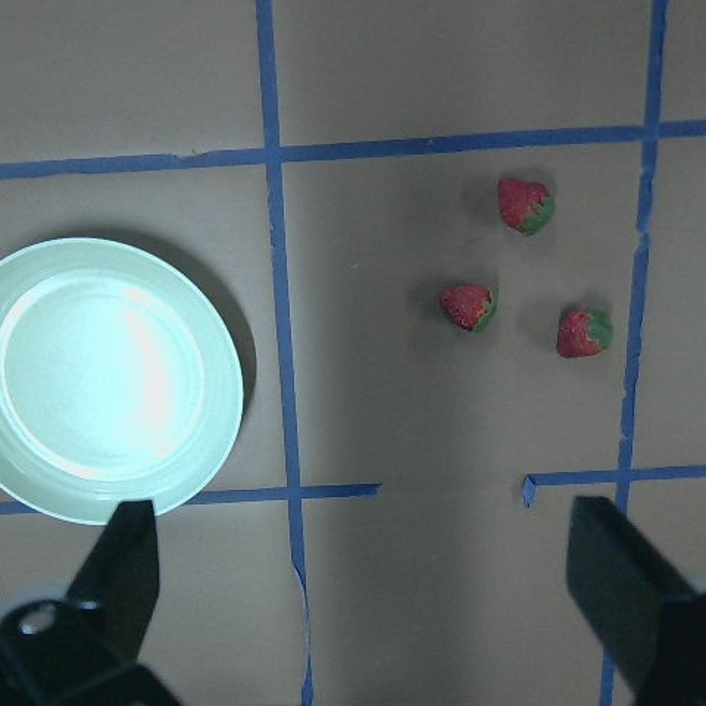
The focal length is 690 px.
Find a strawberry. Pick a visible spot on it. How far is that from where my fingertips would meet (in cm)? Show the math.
Where the fingertips would meet: at (361, 517), depth ≈ 15.9 cm
Strawberry: at (527, 205), depth ≈ 41.6 cm
Ahead = object depth - fingertip depth = 41.6 - 15.9 = 25.7 cm
Right of the fingertips ≈ 11.9 cm
Down from the fingertips ≈ -12.6 cm
Distance = √(ahead² + right² + down²) = √(25.7² + 11.9² + (-12.6)²) = 31.0 cm
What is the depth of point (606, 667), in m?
0.544
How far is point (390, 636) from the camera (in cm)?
53.5
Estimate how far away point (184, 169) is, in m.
0.437
